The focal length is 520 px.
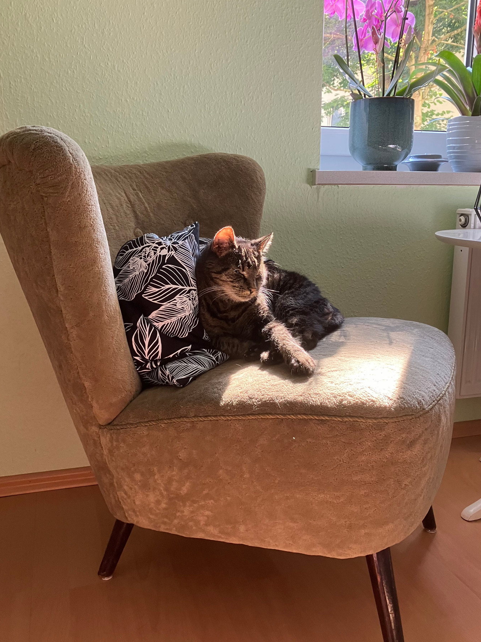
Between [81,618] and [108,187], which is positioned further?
[108,187]

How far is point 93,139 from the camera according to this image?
1.37 m

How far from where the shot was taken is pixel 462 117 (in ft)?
5.44

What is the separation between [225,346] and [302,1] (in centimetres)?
102

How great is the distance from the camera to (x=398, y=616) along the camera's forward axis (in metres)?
0.87

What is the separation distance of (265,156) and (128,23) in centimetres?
49

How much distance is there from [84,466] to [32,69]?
1.09 metres

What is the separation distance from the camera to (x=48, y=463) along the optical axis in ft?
4.95

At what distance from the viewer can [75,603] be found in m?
1.08

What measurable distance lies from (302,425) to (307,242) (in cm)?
88

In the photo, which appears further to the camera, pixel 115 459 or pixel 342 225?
pixel 342 225

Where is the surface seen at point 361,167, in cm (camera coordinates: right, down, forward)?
(43, -54, 182)

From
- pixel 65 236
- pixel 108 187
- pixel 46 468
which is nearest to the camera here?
pixel 65 236

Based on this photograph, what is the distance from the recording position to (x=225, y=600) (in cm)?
108

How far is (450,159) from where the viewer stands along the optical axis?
5.69ft

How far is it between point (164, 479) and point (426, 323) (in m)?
1.21

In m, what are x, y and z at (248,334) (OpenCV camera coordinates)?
(0.02, 0.03, 1.12)

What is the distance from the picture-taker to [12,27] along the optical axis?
4.12 feet

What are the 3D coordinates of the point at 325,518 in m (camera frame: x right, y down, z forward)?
(0.14, 0.32, 0.85)

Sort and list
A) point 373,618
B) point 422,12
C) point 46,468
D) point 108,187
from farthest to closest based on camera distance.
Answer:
point 422,12 > point 46,468 > point 108,187 > point 373,618

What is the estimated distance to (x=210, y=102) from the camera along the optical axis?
4.69 ft

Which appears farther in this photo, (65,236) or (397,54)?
(397,54)

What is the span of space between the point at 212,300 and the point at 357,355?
332 mm
